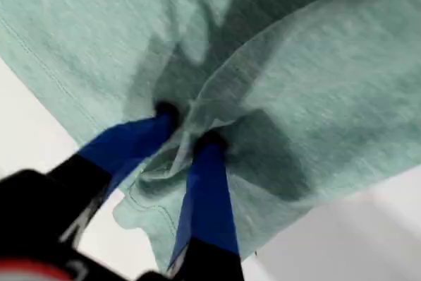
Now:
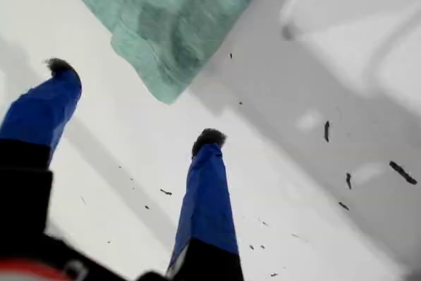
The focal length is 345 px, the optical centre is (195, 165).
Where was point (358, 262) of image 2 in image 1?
out of view
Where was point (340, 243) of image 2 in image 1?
out of view
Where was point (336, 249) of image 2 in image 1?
out of view
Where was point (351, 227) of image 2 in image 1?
out of view
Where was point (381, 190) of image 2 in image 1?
out of view
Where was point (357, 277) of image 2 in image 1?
out of view
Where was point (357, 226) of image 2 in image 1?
out of view
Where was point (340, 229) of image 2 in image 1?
out of view
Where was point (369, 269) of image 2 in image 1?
out of view
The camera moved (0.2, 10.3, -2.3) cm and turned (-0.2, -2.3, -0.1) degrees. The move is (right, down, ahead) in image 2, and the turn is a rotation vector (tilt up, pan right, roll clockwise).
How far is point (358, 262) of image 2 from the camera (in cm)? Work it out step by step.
Same point in image 1: out of view, so can't triangulate
Estimated depth ≈ 19.5 cm
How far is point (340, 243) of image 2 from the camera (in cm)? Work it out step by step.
Same point in image 1: out of view, so can't triangulate
Estimated depth ≈ 19.4 cm
